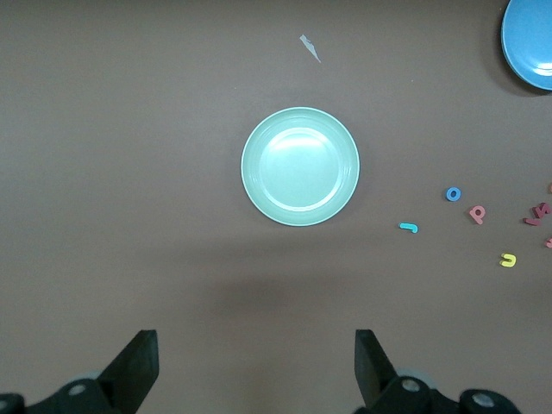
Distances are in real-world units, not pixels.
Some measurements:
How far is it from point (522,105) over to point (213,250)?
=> 0.596 m
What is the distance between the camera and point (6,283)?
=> 0.594 m
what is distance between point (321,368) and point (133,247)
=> 0.413 m
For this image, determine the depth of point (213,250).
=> 0.595 m
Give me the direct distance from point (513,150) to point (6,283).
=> 0.934 m
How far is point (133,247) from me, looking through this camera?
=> 0.592 m
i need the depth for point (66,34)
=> 0.545 m
